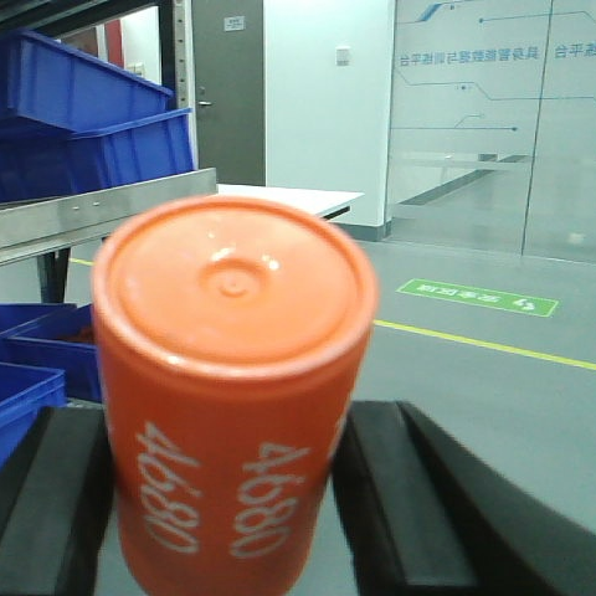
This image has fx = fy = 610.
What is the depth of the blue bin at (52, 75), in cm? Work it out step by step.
Actual size ≈ 19.0 cm
Endpoints: (49, 37), (58, 135)
Size in pixels = √((58 − 49)² + (135 − 37)²) = 98 px
Depth = focal length × actual size ÷ size in pixels = 610 × 19.0 ÷ 98 = 118.3 cm
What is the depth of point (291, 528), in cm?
10.5
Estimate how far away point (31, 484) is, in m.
0.090
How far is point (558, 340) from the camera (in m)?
3.289
